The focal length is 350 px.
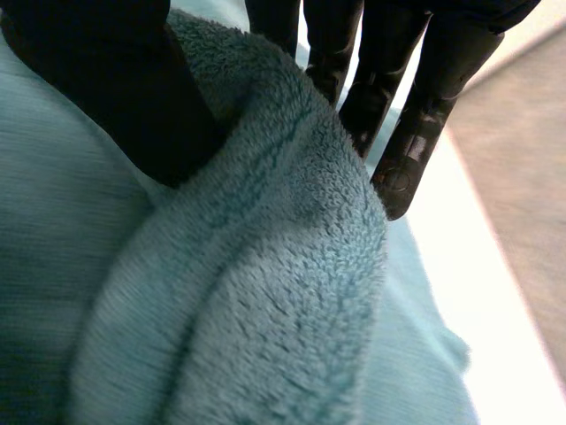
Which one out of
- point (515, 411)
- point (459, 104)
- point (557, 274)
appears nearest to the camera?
point (515, 411)

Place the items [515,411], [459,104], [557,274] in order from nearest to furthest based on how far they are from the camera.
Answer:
[515,411], [557,274], [459,104]

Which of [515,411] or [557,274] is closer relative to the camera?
[515,411]

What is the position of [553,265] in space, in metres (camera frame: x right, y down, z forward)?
(0.415, 0.084, 0.524)

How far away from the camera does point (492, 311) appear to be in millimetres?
405

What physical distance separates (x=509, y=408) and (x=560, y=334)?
259mm

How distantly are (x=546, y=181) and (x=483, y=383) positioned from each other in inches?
16.89

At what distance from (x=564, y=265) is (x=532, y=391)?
0.766 ft

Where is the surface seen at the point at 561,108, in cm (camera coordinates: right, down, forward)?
(48.6, -17.5, 59.6)

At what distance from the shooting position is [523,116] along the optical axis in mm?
640

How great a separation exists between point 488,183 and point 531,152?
0.272ft

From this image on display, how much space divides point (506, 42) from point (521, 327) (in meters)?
0.527

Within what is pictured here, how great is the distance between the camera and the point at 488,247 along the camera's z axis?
0.536 m

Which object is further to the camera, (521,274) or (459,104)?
(459,104)

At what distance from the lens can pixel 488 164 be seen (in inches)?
25.83

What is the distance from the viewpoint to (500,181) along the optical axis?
629 millimetres

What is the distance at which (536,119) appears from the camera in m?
0.620

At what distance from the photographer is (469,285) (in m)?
0.391

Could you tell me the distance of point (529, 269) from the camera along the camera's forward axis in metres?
0.545

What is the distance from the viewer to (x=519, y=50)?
674 mm

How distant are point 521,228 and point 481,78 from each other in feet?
1.120

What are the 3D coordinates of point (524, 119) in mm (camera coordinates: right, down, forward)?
(450, -165, 634)
